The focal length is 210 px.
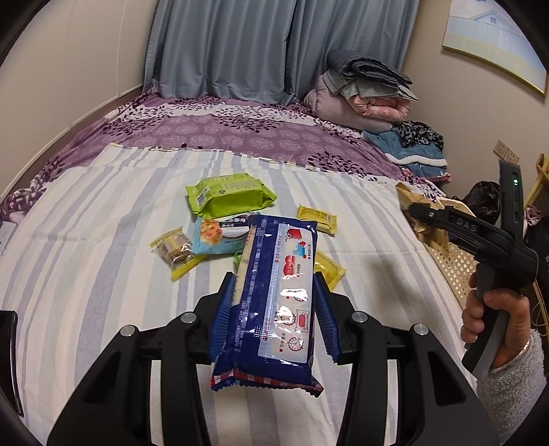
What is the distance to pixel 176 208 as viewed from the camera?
1.097ft

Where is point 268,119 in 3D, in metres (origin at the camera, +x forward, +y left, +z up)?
(0.993, 0.018, 0.540)

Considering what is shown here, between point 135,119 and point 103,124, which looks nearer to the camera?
point 103,124

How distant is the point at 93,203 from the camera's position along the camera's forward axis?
302 millimetres

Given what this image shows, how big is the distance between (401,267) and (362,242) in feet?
0.293

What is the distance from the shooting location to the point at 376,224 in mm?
411

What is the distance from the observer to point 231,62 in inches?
41.12

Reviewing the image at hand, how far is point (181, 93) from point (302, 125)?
804 millimetres

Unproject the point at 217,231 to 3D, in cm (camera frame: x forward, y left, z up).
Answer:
(26.5, 7.1, -0.9)

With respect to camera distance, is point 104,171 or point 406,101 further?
point 406,101

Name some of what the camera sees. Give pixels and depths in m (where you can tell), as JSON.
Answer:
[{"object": "light-blue packet", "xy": [219, 237], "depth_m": 0.262}, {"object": "long blue biscuit packet", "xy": [274, 302], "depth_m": 0.098}, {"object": "green packet", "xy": [230, 197], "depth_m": 0.335}, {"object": "clear yellow-edged snack", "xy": [176, 252]}, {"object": "cream perforated basket", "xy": [453, 271]}, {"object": "striped sheet", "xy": [102, 257], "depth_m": 0.224}]

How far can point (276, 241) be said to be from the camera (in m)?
0.129

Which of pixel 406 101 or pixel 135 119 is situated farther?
pixel 406 101

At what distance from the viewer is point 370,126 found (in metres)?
1.158

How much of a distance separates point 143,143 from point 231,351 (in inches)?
30.77

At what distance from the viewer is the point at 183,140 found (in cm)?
68.1

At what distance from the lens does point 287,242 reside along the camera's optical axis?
0.422ft

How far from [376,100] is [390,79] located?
0.181m
